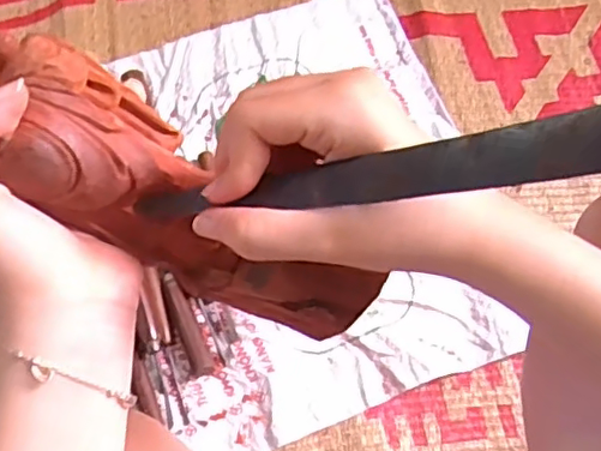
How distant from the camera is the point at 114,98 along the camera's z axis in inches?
11.78

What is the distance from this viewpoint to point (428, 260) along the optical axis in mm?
262

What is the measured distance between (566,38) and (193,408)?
58.4 centimetres

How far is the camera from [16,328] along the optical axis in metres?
0.258

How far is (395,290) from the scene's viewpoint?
685 mm

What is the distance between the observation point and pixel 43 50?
27.5 centimetres

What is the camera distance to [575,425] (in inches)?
13.08

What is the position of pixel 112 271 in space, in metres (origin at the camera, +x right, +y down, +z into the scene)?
(-0.075, 0.018, 0.278)

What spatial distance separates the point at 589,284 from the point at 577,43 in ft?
2.025

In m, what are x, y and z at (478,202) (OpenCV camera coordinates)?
(0.067, -0.009, 0.254)

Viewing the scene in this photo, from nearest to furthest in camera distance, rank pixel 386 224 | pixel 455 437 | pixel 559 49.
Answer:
1. pixel 386 224
2. pixel 455 437
3. pixel 559 49

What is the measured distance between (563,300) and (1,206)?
0.692 feet

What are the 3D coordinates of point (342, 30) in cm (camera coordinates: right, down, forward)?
(5.0, -23.1, 81.2)

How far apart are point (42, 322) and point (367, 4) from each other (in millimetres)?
663

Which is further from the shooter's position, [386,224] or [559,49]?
[559,49]

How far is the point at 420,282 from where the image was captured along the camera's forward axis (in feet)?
2.258

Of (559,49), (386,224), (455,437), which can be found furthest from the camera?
(559,49)

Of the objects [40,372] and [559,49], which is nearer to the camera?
[40,372]

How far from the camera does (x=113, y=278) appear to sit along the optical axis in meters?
0.278

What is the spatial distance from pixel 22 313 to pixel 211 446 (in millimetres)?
427

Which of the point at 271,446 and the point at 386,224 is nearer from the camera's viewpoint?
the point at 386,224

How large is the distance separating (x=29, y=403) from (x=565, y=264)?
0.686 feet

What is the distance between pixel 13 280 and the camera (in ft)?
0.834
